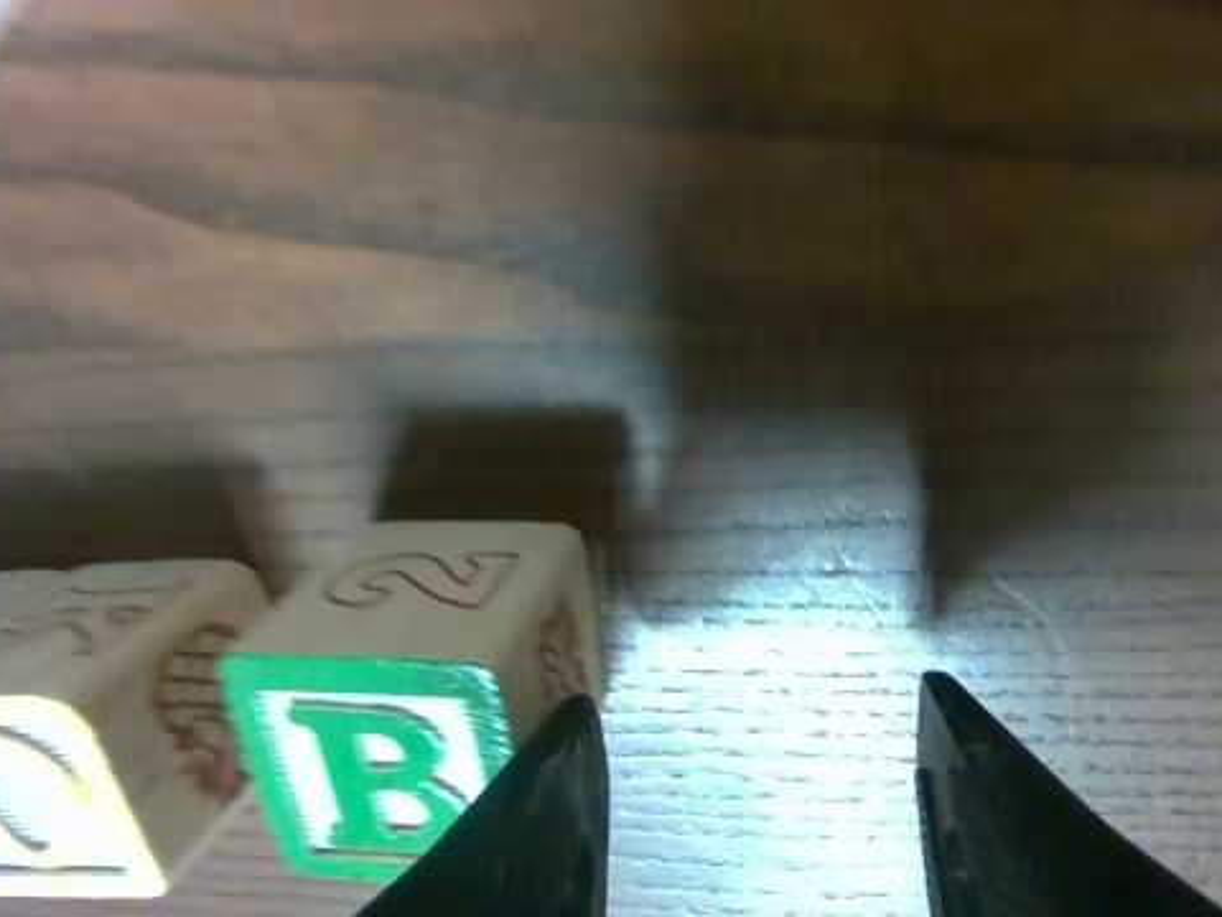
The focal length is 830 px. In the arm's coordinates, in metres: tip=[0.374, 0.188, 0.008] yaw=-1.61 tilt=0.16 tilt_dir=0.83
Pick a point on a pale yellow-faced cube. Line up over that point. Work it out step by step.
Pale yellow-faced cube: pixel (85, 752)
Spot straight below the gripper: (750, 673)
Gap right in the image ≈ -0.070 m
Gap up in the image ≈ 0.003 m
Image right, in the arm's axes = (cos(yaw), sin(yaw)) = (cos(-1.61), sin(-1.61)) = (-0.039, -0.999)
Image up, in the arm's axes = (-sin(yaw), cos(yaw)) = (0.999, -0.039)
Move = gap right × image right + gap up × image up = -0.070 × (-0.039, -0.999) + 0.003 × (0.999, -0.039) = (0.006, 0.070) m
New position = tip + move = (0.374, 0.188) + (0.006, 0.070) = (0.380, 0.258) m
Length of the move = √(0.006² + 0.070²) = 0.070 m
Lined up already (within 0.02 m)? 0.070 ≥ 0.02, so no
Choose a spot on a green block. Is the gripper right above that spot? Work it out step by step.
Green block: pixel (372, 734)
Spot straight below the gripper: (750, 673)
Gap right in the image ≈ -0.035 m
Gap up in the image ≈ 0.009 m (measured parallel to the ground, though from here the point appears below the landing spot)
Image right, in the arm's axes = (cos(yaw), sin(yaw)) = (cos(-1.61), sin(-1.61)) = (-0.039, -0.999)
Image up, in the arm's axes = (-sin(yaw), cos(yaw)) = (0.999, -0.039)
Move = gap right × image right + gap up × image up = -0.035 × (-0.039, -0.999) + 0.009 × (0.999, -0.039) = (0.010, 0.035) m
New position = tip + move = (0.374, 0.188) + (0.010, 0.035) = (0.384, 0.223) m
Length of the move = √(0.010² + 0.035²) = 0.036 m
Lined up (within 0.02 m)? 0.036 ≥ 0.02, so no
